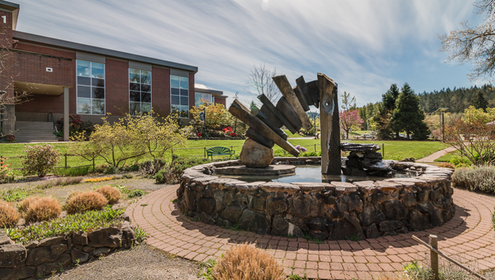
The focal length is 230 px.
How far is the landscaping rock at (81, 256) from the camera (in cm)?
341.2
